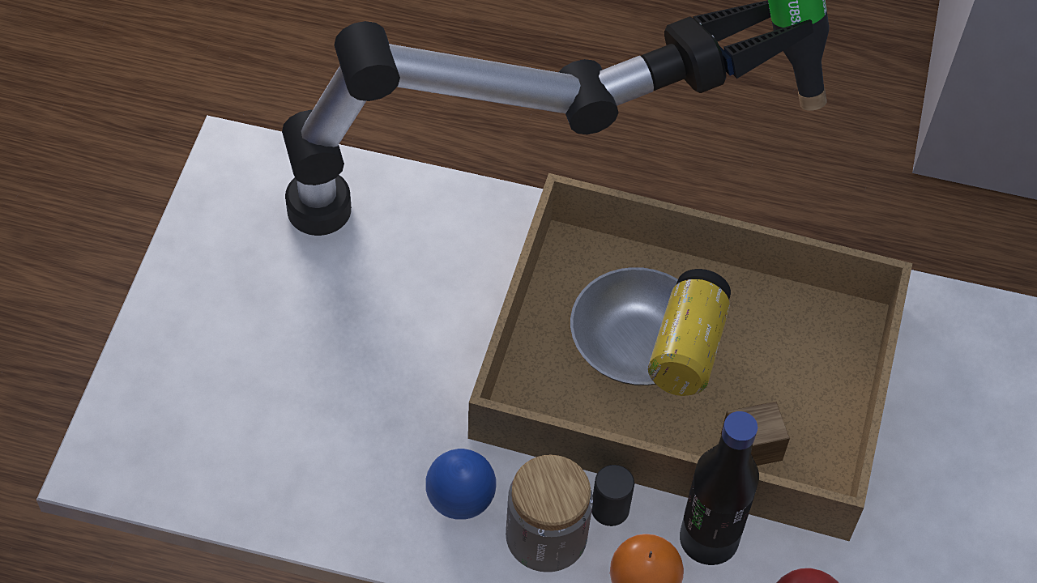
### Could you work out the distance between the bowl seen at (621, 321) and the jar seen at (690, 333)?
approximately 0.5 ft

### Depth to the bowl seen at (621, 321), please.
approximately 6.3 ft

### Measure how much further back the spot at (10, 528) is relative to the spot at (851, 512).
approximately 3.0 ft

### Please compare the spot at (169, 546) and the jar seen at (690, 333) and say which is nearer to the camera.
the jar seen at (690, 333)

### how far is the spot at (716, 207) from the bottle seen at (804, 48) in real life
approximately 3.6 ft

